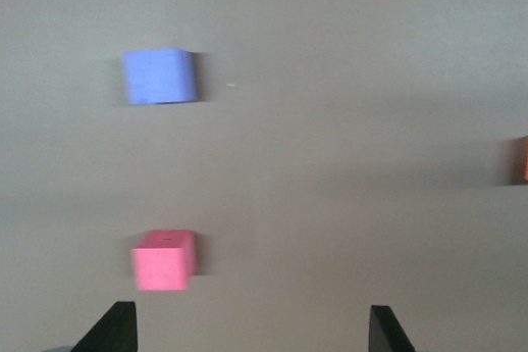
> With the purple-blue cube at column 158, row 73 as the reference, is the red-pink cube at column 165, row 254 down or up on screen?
down
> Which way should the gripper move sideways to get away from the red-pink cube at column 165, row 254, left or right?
right
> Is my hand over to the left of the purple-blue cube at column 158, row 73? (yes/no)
No.
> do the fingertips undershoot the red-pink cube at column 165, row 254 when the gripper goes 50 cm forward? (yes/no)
No.
